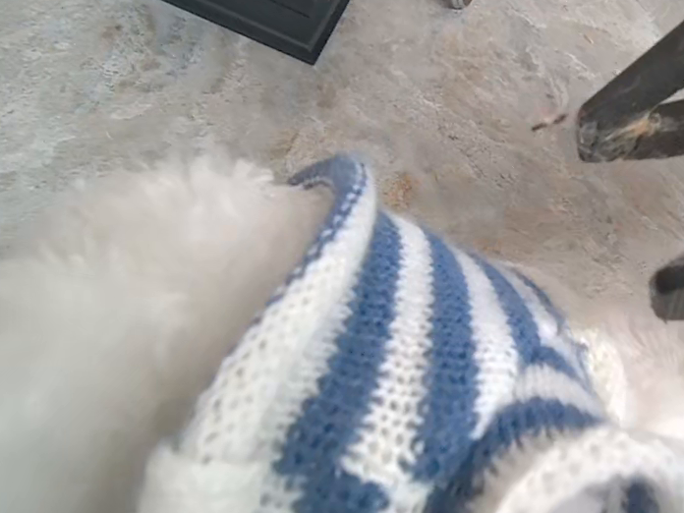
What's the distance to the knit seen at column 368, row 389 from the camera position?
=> 3.6 in.
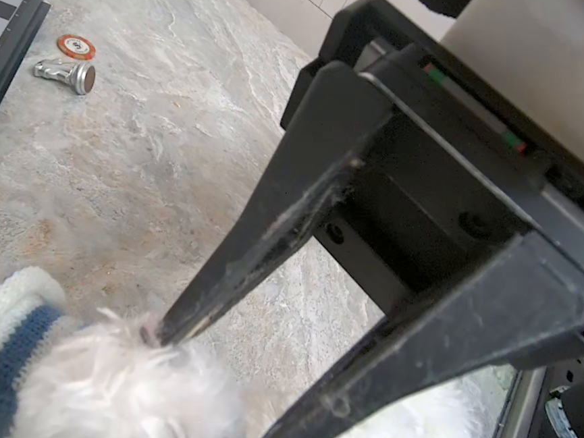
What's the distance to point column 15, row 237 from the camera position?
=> 11.1 in.
